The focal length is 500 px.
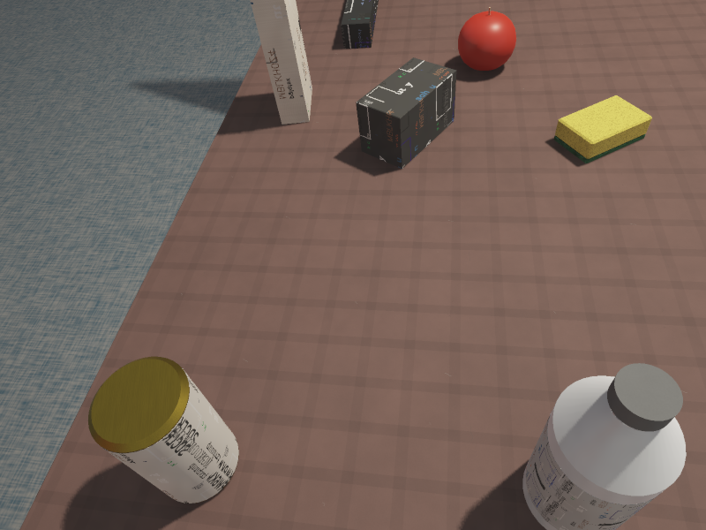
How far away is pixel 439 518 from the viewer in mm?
370

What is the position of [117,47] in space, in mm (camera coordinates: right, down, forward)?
(-1122, -1038, 2394)

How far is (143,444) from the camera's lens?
306mm

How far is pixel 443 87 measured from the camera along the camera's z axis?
2.006 ft

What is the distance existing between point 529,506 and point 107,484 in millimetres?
335

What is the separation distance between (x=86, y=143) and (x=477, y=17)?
1685 millimetres

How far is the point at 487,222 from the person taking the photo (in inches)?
21.72

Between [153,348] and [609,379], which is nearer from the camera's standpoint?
[609,379]

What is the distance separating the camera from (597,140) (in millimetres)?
572

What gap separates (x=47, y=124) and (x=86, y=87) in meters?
0.276

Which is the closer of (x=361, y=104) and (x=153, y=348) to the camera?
(x=153, y=348)

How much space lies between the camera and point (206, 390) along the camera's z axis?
0.458 metres

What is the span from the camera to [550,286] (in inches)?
19.25

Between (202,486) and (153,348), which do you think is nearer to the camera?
(202,486)

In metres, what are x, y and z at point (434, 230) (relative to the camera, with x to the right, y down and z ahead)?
(0.090, -0.037, 0.552)

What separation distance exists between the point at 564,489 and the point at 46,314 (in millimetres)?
1454

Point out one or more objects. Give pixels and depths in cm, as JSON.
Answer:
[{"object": "can", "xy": [164, 429], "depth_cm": 31.0}, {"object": "sponge", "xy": [602, 128], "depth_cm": 58.3}, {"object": "box", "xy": [407, 111], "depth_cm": 57.4}, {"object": "bottle", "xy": [606, 450], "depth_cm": 25.9}]

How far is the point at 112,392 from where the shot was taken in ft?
1.077
